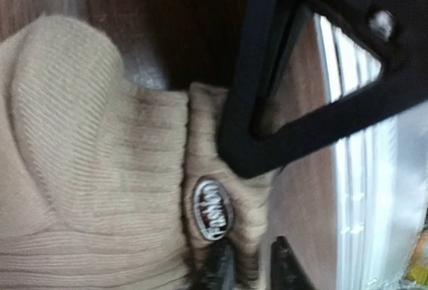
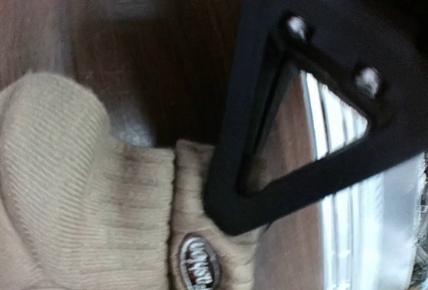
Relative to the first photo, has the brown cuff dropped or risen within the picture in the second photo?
dropped
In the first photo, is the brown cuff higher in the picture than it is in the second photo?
yes
